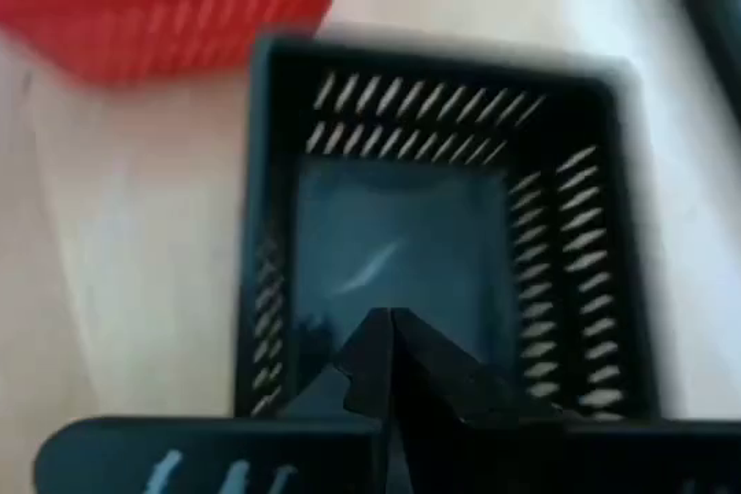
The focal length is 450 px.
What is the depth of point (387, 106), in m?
0.14
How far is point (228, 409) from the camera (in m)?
0.14
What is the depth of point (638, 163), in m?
0.19
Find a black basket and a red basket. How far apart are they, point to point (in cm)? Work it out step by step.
Black basket: at (435, 163), depth ≈ 17.0 cm
Red basket: at (118, 41), depth ≈ 13.2 cm
Gap in the image plane ≈ 10.7 cm
Depth gap = 17.0 − 13.2 = 3.8 cm
Distance = √(gap in the image plane² + depth gap²) = √(10.7² + 3.8²) = 11.4 cm
